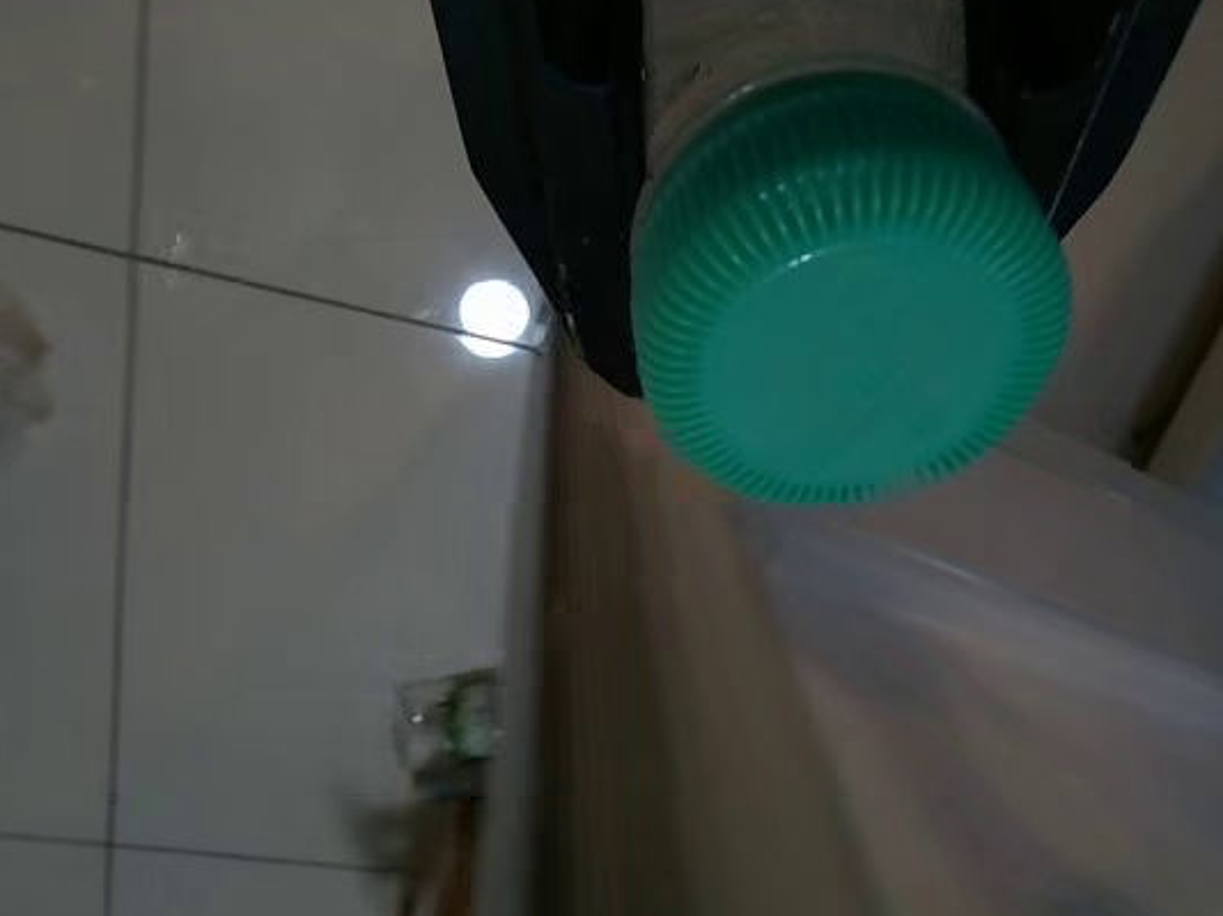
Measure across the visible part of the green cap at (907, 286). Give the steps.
True size ≈ 3.2 cm
Opposite edges: (634, 286), (1068, 286)
Size in pixels = 1068 − 634 = 434 px
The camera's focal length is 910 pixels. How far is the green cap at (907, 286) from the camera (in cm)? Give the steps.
Depth = focal length × true size / size in pixels = 910 × 3.2 / 434 = 6.7 cm
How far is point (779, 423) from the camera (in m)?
0.070
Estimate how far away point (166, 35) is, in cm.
63.9
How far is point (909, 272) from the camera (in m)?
0.062
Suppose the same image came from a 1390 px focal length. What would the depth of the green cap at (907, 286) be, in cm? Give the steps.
Depth = focal length × true size / size in pixels = 1390 × 3.2 / 434 = 10.2 cm
